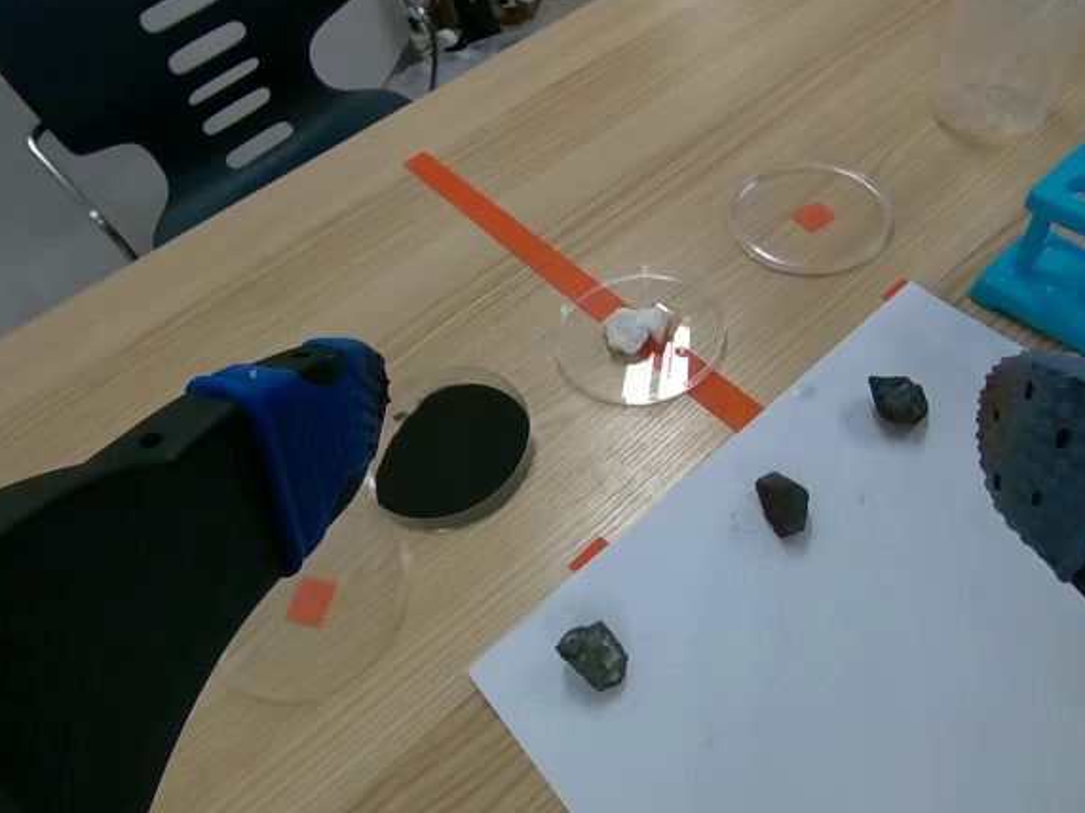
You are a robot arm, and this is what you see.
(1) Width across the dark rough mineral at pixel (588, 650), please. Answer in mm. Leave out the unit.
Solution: 19
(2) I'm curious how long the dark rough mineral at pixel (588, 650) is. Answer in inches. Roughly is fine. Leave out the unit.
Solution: 1
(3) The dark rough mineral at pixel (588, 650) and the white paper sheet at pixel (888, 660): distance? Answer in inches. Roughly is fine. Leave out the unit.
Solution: 5
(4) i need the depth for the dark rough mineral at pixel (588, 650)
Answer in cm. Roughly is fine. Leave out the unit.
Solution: 29
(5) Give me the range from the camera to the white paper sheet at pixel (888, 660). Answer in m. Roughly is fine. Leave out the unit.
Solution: 0.29
